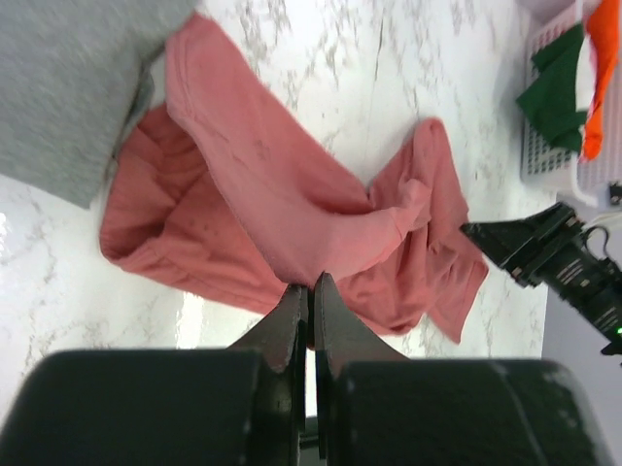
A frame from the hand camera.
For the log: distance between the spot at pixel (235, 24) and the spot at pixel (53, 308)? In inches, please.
12.5 in.
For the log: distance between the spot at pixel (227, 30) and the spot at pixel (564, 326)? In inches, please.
32.8 in.
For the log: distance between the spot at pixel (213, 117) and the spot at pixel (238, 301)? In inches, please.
7.4 in.
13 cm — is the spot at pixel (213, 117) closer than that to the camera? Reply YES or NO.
NO.
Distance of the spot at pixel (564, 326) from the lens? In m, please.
0.791 m.
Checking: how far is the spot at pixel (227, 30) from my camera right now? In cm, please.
38.6 cm.
